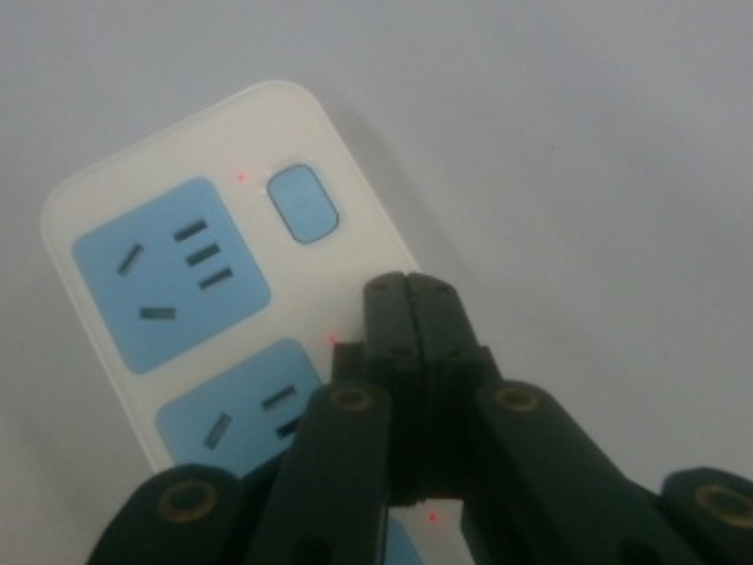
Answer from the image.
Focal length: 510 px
physical length of the blue switch button	1.8 centimeters
point-to-point distance the blue switch button near (304, 203)–the power strip near (168, 271)	3.4 centimeters
the blue switch button grip opening	1.2 centimeters
